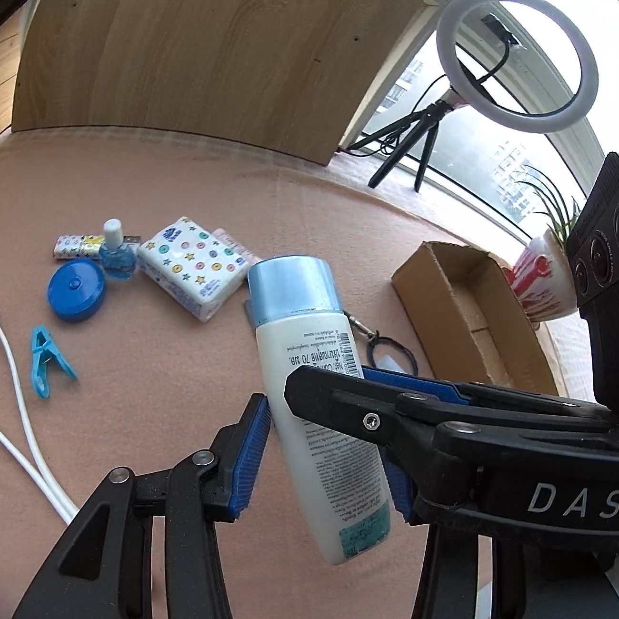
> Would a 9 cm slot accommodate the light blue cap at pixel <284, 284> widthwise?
Yes.
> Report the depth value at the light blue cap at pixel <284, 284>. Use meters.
Roughly 0.124 m.
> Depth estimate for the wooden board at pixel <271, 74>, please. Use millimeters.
Roughly 278 mm.
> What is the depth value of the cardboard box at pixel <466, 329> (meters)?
Roughly 0.249 m.
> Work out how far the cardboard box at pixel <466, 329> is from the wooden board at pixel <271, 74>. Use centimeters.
Roughly 39.0 cm.
